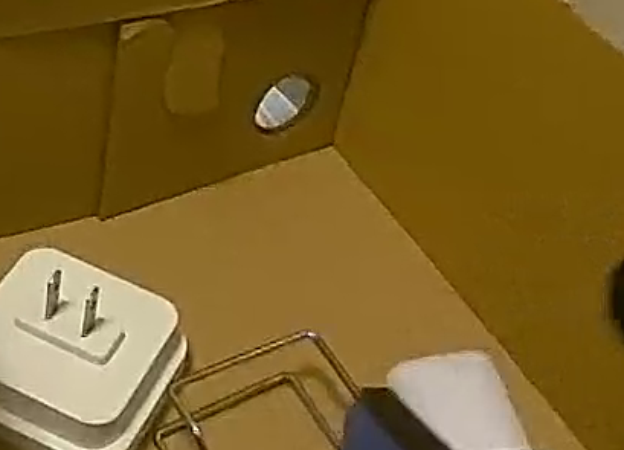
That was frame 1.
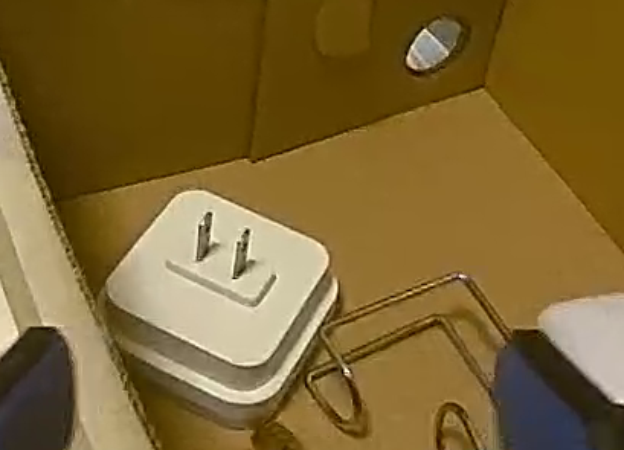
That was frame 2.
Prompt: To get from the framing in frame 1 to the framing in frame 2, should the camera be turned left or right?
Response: left

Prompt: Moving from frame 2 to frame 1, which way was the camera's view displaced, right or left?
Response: right

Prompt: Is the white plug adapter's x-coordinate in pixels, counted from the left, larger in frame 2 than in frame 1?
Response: yes

